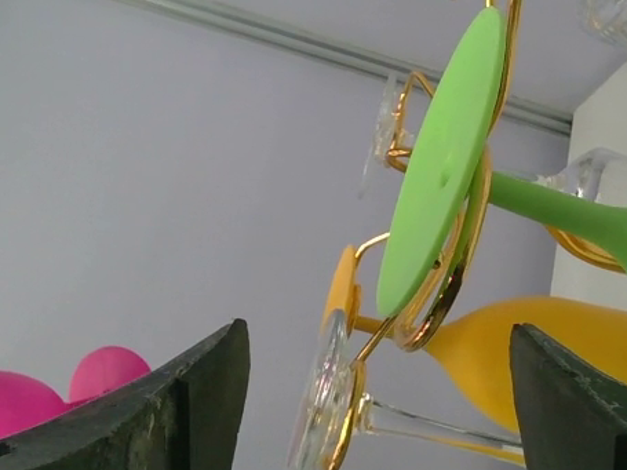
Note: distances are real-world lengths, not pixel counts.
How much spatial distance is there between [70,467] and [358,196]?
85.9cm

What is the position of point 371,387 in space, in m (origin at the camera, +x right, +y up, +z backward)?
(0.085, -0.221, -0.851)

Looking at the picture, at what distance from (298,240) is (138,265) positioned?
22.6cm

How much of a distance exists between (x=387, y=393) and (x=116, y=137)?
546 millimetres

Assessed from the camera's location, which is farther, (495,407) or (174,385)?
(495,407)

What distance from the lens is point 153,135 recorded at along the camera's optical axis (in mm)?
928

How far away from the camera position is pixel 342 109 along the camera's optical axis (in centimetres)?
96.5

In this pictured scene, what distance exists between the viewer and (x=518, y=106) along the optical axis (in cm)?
97.5

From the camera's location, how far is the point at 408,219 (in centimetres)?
15.2

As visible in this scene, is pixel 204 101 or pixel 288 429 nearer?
pixel 288 429

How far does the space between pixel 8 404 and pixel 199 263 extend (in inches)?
21.93

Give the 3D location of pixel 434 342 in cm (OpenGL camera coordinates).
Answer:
(6.4, -5.6, -30.6)

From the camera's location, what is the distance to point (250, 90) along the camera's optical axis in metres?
0.96

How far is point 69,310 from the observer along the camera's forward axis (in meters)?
0.85

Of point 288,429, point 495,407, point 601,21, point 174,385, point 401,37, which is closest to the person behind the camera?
point 174,385

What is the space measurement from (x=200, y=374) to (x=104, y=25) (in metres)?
0.97

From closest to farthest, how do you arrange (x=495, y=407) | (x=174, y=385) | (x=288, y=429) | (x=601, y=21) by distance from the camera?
(x=174, y=385) < (x=601, y=21) < (x=495, y=407) < (x=288, y=429)

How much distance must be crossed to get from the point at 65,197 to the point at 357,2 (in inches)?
19.75

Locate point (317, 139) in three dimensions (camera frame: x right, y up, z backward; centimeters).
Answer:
(1.0, 14.8, -94.8)

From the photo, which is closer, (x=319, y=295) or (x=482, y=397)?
(x=482, y=397)

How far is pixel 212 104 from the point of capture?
3.113 feet

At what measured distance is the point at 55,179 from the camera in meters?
0.90

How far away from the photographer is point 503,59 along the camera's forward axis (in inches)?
4.40
